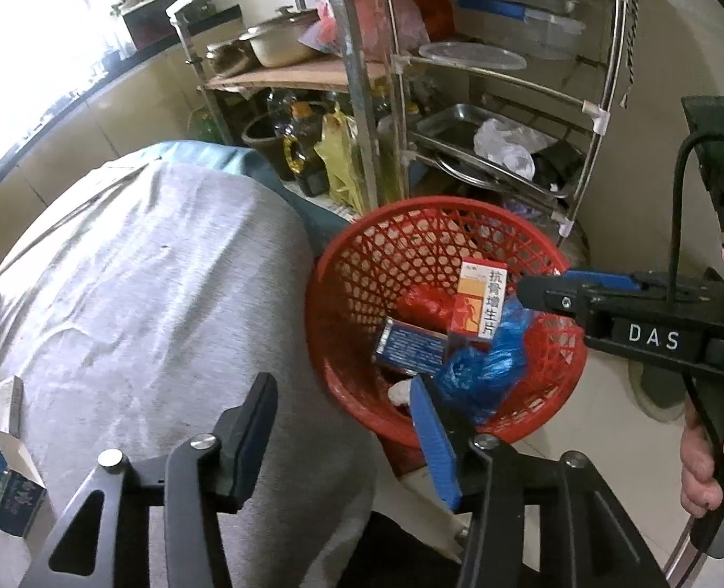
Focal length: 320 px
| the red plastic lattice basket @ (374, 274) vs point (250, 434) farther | the red plastic lattice basket @ (374, 274) |
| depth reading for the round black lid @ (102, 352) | not in the image |
